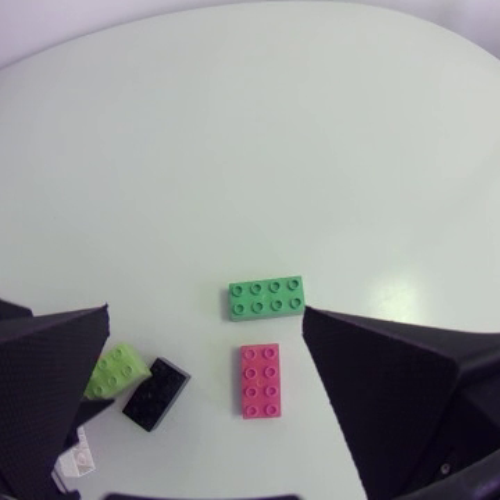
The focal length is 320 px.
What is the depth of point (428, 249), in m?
0.264
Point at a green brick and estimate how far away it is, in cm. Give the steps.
Location: (270, 297)
Edges: (229, 302), (302, 294)
Apparent span = sqrt((302 - 229)^2 + (302 - 294)^2) = 73 px
Physical span ≈ 6.2 cm
Distance = focal length * physical span / apparent span = 320 * 6.2 / 73 = 27.2 cm
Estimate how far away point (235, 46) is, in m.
0.427
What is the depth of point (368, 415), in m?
0.066
